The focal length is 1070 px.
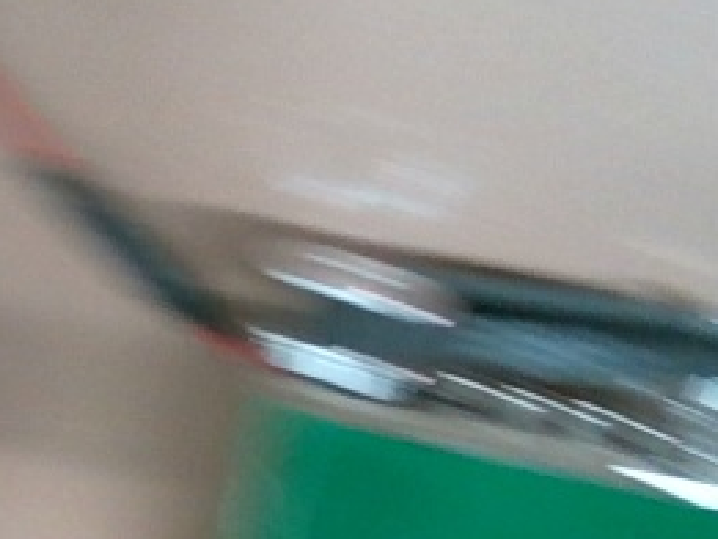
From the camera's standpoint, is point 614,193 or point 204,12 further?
point 614,193

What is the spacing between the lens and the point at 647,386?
0.799 feet

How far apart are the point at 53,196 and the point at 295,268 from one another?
2.49 inches

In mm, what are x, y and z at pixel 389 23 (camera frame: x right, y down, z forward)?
(6, -56, 259)

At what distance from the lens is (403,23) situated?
0.26m

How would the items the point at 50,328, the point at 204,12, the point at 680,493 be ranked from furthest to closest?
the point at 50,328, the point at 204,12, the point at 680,493

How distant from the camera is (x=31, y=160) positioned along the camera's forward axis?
0.26 meters

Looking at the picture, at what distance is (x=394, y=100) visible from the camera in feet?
0.87

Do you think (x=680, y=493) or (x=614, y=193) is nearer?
(x=680, y=493)

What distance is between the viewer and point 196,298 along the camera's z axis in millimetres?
275

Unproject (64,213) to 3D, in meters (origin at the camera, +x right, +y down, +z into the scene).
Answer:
(-0.074, -0.014, 0.264)

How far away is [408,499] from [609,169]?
102mm

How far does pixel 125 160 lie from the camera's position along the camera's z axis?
0.859ft

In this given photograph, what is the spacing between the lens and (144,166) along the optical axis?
0.863 ft

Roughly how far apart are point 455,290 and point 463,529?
50 mm

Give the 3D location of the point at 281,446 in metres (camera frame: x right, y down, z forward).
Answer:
(-0.016, 0.036, 0.217)

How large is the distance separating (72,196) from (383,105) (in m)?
0.08

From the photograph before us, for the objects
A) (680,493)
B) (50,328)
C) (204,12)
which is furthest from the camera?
(50,328)

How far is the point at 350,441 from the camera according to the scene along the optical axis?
0.22 m

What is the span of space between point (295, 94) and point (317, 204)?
0.090 feet

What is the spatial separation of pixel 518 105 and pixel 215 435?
11.4 centimetres

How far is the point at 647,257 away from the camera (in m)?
0.28
